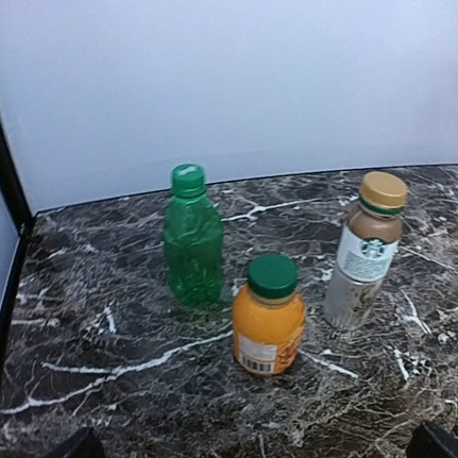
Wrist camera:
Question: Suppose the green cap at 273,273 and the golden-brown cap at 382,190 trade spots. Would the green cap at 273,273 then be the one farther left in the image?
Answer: No.

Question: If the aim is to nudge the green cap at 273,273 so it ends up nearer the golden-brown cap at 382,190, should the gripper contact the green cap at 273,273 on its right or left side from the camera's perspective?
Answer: Left.

